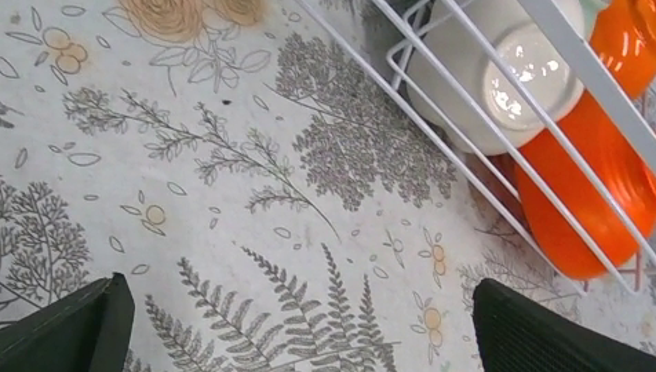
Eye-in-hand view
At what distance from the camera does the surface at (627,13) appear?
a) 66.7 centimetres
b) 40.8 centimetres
b
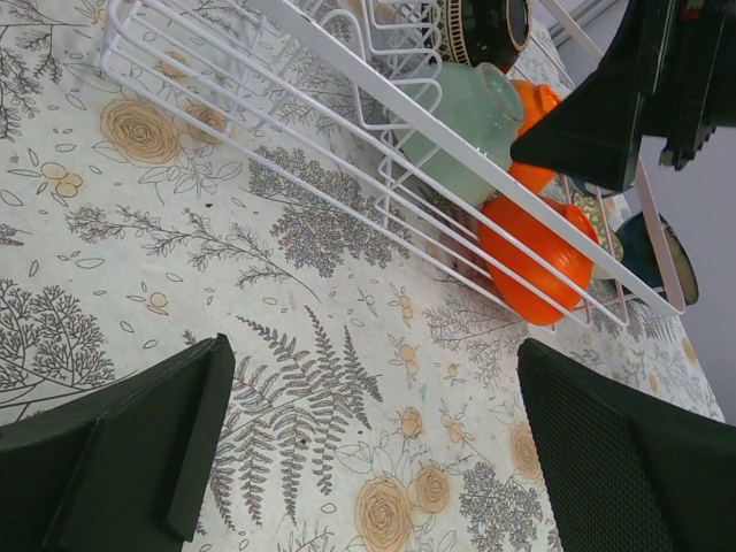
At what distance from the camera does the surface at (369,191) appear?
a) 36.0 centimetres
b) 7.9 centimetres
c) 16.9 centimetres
a
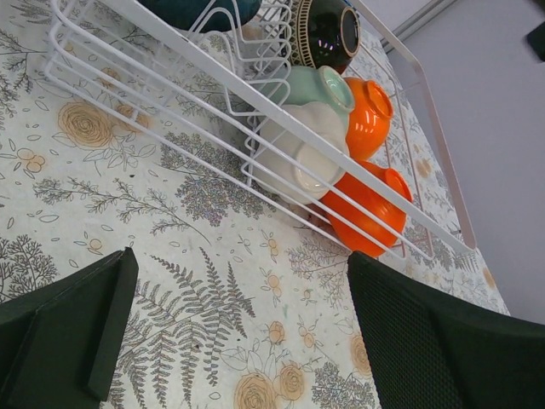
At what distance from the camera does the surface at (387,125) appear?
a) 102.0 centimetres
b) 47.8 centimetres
b
